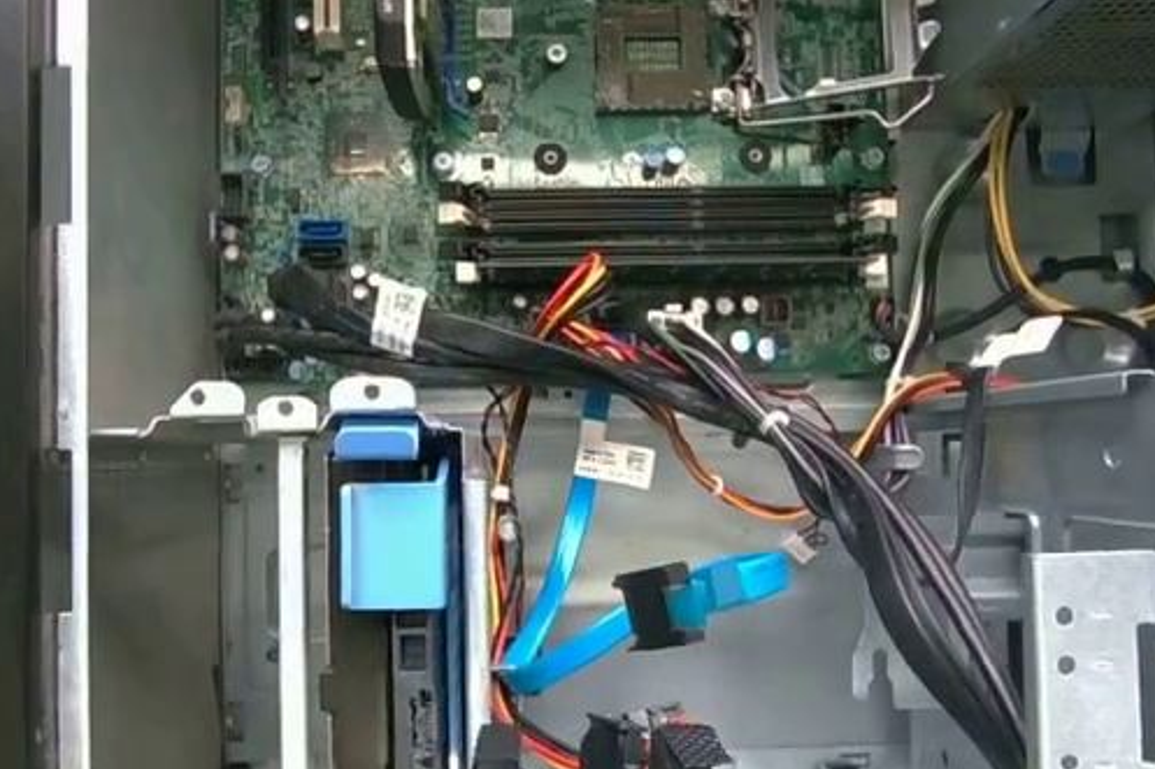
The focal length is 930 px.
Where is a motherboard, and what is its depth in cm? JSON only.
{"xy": [507, 61], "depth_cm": 33.9}
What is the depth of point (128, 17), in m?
0.251
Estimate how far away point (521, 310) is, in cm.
33.3
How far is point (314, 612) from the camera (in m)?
0.197
